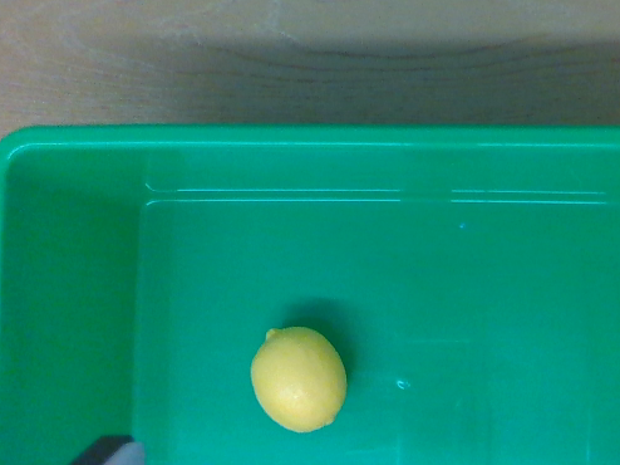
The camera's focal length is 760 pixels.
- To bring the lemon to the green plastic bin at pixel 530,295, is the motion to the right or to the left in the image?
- Right
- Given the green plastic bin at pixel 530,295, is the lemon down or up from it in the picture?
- Down
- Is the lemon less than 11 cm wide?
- Yes
